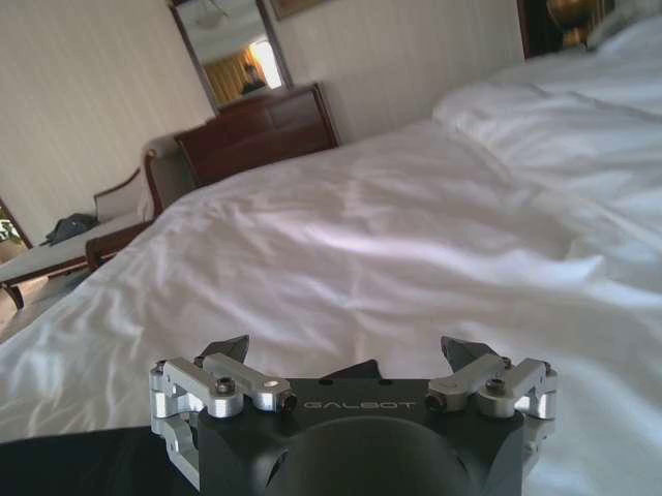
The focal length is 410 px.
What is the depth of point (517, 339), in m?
0.340
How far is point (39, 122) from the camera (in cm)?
351.4
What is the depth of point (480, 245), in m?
0.485
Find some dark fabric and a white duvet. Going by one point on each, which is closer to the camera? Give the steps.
Dark fabric: at (77, 224), depth ~ 355.7 cm
White duvet: at (498, 222), depth ~ 53.1 cm
Comparison: 53.1 < 355.7
Closer: white duvet
